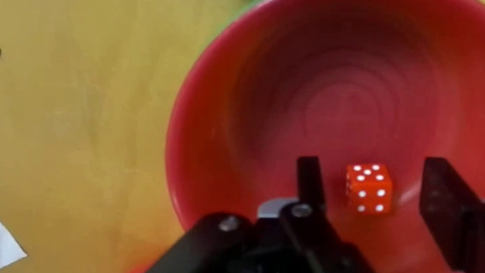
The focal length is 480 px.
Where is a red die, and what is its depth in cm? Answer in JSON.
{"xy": [369, 189], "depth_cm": 18.7}
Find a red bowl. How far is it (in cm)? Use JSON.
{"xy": [343, 60], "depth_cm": 18.2}
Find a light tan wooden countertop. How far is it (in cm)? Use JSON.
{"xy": [73, 94], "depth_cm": 19.4}
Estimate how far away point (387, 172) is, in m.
0.19
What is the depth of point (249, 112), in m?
0.19
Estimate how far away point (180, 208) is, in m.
0.15
